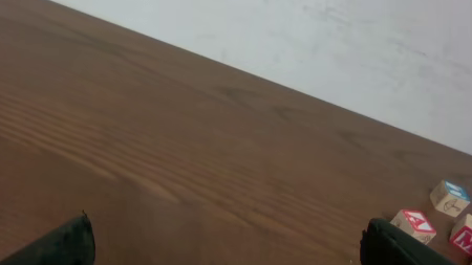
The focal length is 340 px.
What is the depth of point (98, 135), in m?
0.358
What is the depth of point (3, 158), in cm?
29.6
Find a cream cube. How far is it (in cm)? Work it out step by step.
Location: (449, 197)
Edge pixels: (439, 210), (459, 187)
Size in pixels = sqrt((459 - 439)^2 + (210 - 187)^2) = 30 px
Real size: about 3.9 cm
Distance = focal length * real size / size in pixels = 340 * 3.9 / 30 = 44.2 cm
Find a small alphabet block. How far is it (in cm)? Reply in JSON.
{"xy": [411, 220], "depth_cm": 35.6}
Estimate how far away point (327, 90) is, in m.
0.606
